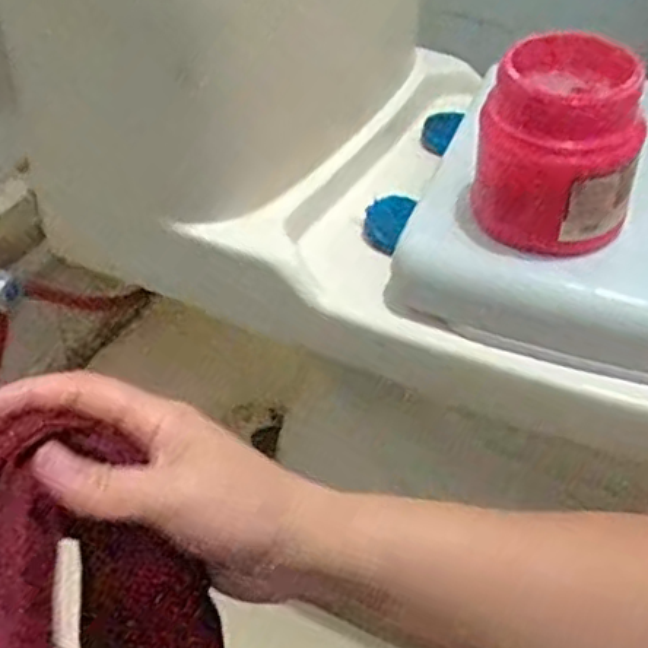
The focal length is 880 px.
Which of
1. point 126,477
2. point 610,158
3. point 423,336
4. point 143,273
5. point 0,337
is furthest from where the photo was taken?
point 0,337

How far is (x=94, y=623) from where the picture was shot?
43.3 cm

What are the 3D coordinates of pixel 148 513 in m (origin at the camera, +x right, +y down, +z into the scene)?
(-0.065, 0.070, 0.325)

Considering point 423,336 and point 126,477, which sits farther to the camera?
point 423,336

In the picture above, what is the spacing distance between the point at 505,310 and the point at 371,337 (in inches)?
3.92

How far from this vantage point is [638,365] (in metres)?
0.539

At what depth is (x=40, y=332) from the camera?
2.695ft

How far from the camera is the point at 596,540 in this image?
362mm

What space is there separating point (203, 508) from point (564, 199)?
0.999ft

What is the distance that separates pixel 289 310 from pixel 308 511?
298 mm

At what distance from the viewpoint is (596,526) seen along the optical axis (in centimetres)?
36.8

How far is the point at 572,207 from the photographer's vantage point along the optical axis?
20.80 inches

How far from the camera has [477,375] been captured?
22.72 inches

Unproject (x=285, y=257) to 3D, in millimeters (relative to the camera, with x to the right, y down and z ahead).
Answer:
(-27, -46, 612)

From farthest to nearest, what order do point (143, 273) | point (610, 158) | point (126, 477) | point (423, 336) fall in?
1. point (143, 273)
2. point (423, 336)
3. point (610, 158)
4. point (126, 477)

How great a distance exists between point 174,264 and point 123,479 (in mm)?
345

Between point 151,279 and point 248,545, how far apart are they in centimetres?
38.2

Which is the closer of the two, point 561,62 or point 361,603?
point 361,603

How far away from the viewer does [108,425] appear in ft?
1.127

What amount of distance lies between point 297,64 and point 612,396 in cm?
50.6

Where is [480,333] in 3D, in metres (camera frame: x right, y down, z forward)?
(0.102, 0.006, 0.569)

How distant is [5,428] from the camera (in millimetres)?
333

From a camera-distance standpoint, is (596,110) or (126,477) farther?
(596,110)
